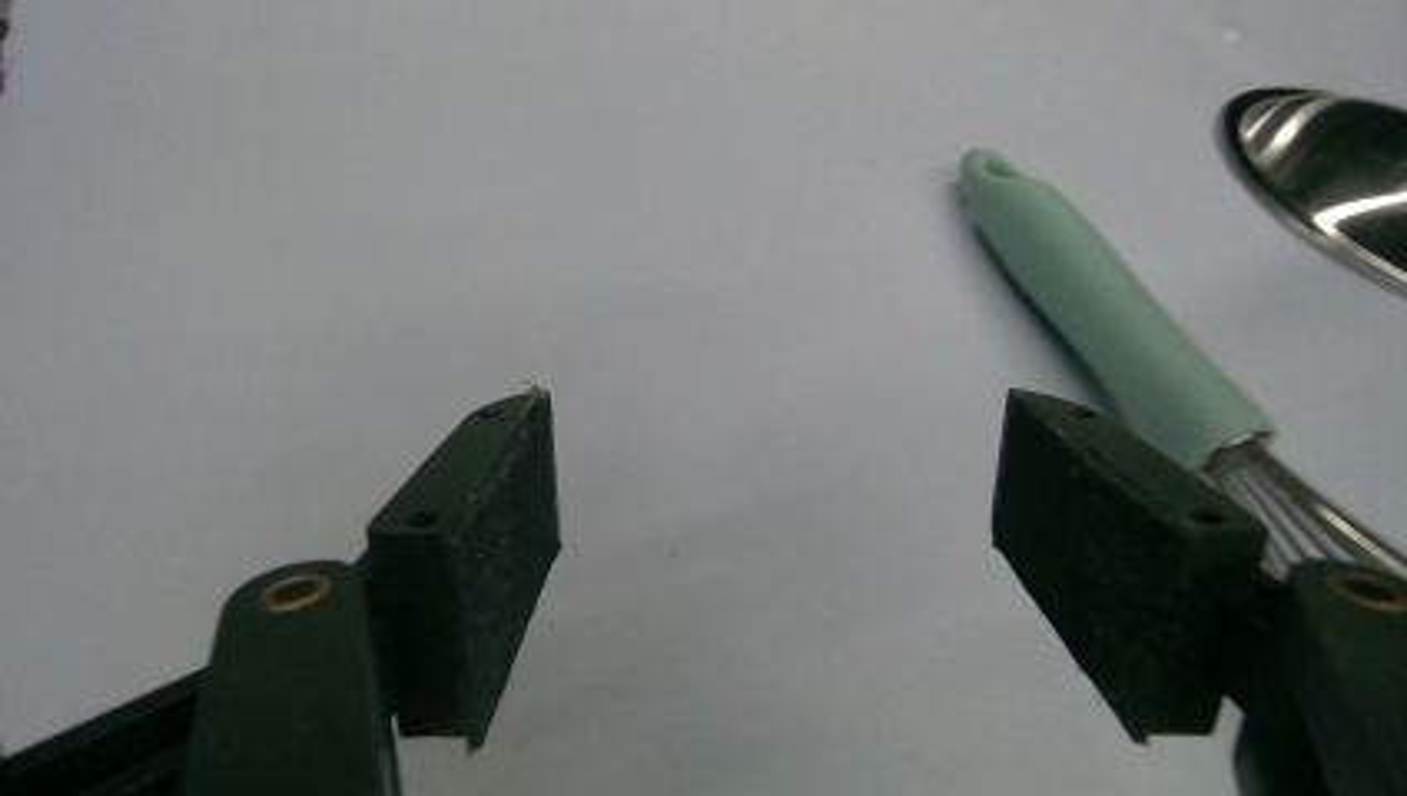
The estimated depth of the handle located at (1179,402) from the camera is 17 centimeters.
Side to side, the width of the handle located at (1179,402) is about 2 centimeters.
